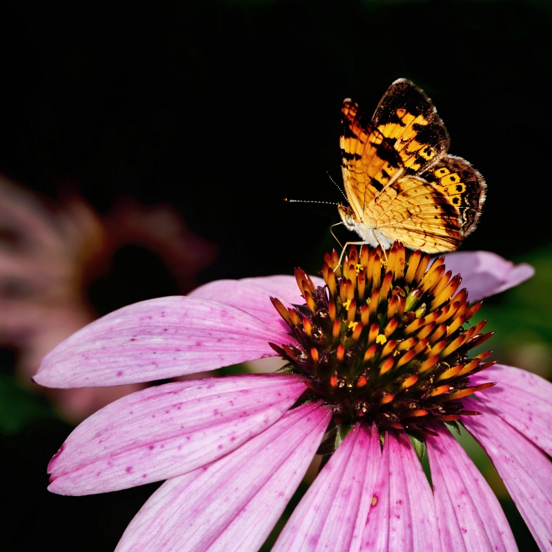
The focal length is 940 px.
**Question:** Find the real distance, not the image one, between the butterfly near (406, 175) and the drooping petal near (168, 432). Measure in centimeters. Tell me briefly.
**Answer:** The butterfly near (406, 175) and the drooping petal near (168, 432) sit about 4.9 centimeters from each other.

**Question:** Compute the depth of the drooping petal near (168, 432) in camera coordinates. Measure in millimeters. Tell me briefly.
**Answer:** In this image, the depth of the drooping petal near (168, 432) is roughly 116 millimeters.

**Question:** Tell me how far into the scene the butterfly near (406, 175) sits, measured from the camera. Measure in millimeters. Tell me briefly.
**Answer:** The butterfly near (406, 175) lies at roughly 132 millimeters from the camera.

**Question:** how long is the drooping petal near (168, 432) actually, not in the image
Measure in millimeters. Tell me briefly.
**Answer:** The actual length of the drooping petal near (168, 432) is close to 33 millimeters.

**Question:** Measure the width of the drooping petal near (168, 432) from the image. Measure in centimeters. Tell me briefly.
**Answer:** To grasp the drooping petal near (168, 432), the gripper must open about 1.1 centimeters.

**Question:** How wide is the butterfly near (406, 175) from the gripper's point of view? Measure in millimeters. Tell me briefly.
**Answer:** The estimated width of the butterfly near (406, 175) is 26 millimeters.

